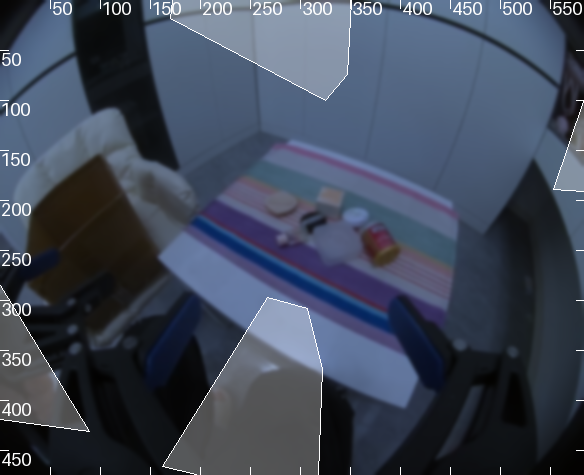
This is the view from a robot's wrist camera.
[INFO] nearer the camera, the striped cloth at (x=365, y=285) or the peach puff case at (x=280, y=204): striped cloth
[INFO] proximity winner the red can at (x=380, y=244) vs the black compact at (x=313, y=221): red can
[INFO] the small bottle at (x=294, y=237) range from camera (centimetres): 43.6
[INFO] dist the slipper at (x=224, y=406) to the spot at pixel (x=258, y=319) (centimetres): 48.4
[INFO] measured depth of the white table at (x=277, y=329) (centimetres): 33.6
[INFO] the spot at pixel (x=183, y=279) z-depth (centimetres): 38.9
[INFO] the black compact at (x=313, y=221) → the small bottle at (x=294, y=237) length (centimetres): 5.5
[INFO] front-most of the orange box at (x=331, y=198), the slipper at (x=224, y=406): orange box
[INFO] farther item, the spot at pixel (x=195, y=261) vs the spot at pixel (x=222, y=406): spot at pixel (x=222, y=406)
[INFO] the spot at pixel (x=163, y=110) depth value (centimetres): 97.1
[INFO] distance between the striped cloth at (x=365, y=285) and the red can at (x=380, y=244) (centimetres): 7.9
